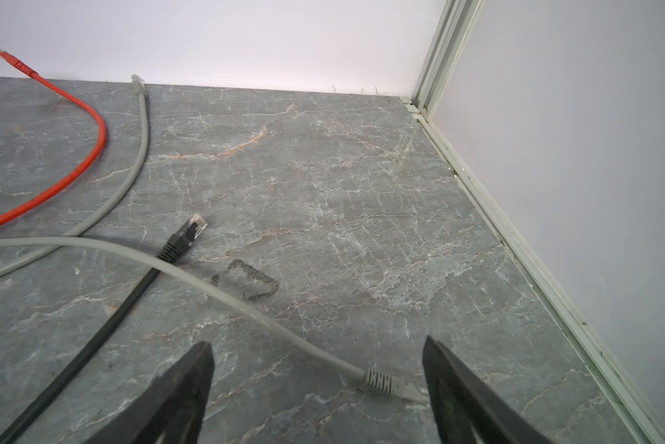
| the loose grey plug @ (389,384) position wrt fingertips | 42 millimeters to the right, then 56 millimeters down, then 23 millimeters forward |
| required lateral move for the loose black plug @ (190,234) | left |
